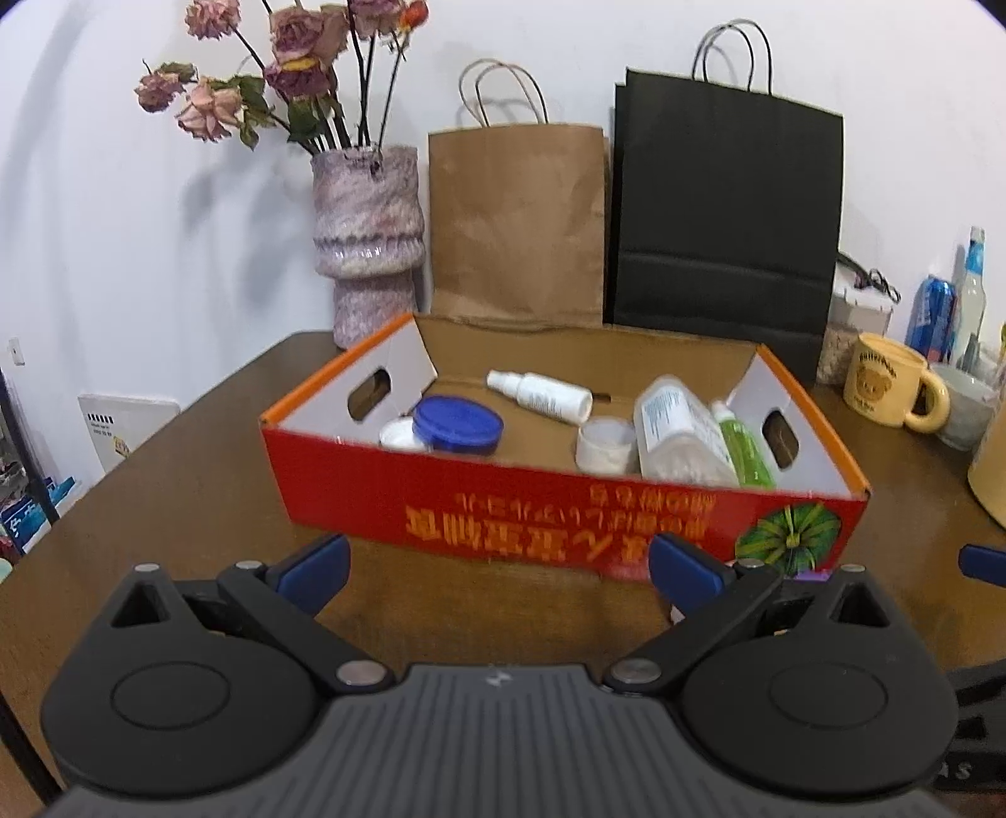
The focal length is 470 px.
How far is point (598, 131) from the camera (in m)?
0.442
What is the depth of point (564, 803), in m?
0.036
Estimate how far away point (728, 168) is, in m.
0.384
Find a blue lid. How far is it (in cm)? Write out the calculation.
Position in the image: (452, 424)
Edges: (413, 418), (502, 430)
Apparent size = √((502 − 413)² + (430 − 418)²) = 90 px
Real size ≈ 6.6 cm
Depth = focal length × real size ÷ apparent size = 470 × 6.6 ÷ 90 = 34.5 cm
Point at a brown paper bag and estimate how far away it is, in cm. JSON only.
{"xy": [515, 194], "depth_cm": 47.7}
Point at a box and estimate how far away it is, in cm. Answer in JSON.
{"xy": [525, 504], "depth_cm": 21.7}
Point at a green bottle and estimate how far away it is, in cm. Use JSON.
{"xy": [752, 472], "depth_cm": 26.9}
